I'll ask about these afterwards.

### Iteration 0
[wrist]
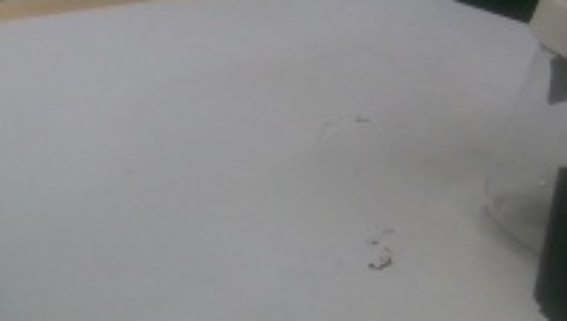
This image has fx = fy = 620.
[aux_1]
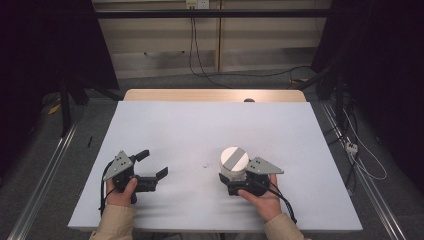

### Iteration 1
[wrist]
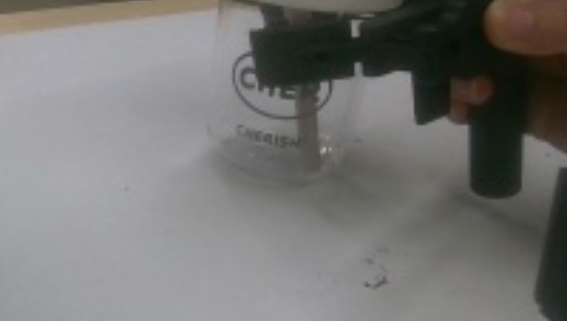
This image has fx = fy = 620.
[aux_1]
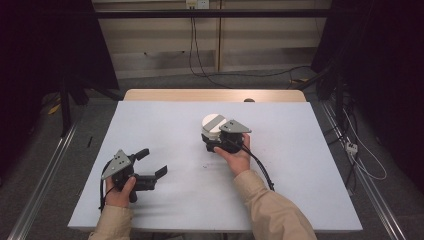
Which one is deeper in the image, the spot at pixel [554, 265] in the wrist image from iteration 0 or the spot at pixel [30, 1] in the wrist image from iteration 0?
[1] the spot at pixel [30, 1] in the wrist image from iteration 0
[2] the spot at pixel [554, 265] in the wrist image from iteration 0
1
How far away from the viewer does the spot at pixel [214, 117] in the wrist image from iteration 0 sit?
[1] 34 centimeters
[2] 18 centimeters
1
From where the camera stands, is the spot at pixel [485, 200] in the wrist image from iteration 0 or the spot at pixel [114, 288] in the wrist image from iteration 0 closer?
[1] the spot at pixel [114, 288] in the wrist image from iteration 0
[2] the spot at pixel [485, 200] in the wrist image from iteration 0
1
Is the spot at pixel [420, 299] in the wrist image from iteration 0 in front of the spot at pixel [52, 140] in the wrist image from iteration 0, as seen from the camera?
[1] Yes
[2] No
1
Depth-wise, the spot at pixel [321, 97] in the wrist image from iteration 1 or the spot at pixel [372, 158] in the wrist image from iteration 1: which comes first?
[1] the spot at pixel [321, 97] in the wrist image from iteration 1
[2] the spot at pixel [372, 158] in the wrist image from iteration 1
1
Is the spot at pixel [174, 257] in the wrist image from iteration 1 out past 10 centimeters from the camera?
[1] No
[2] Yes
2
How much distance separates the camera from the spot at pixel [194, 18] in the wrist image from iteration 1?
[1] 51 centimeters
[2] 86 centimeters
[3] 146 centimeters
1
